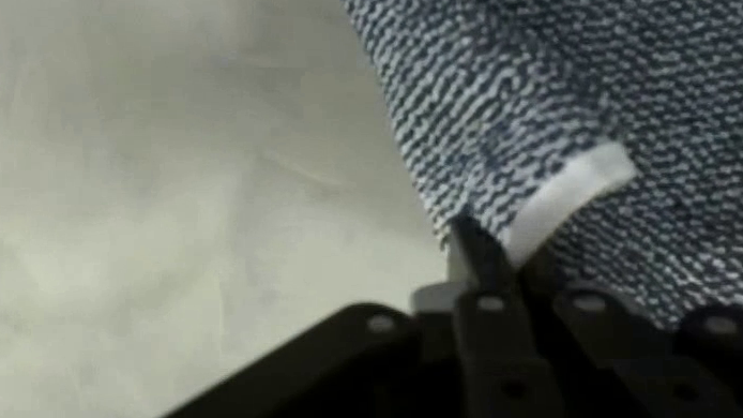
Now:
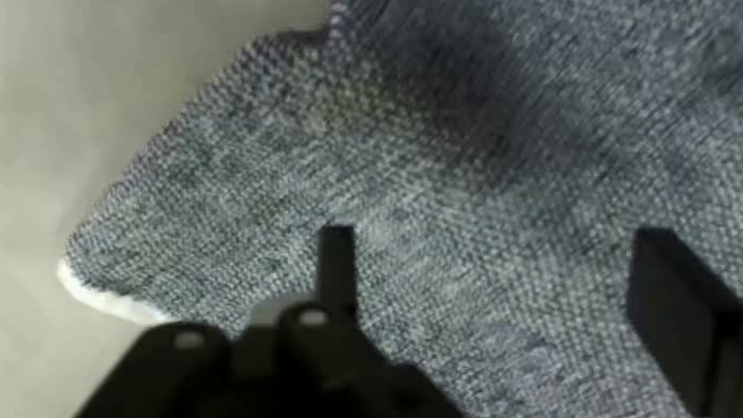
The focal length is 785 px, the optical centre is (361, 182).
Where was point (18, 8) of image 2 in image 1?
out of view
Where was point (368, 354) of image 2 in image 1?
on the gripper
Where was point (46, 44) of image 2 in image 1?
out of view
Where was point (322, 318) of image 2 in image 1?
on the gripper
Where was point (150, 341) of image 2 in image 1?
on the gripper
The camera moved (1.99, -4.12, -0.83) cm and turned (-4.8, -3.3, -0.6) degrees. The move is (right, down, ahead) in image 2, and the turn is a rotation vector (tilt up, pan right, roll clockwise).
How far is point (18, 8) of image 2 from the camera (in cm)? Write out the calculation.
Same point in image 1: out of view, so can't triangulate
Depth: about 26.2 cm
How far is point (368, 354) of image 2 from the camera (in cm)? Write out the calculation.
Same point in image 1: it moves with the camera, so can't triangulate
Depth: about 11.1 cm
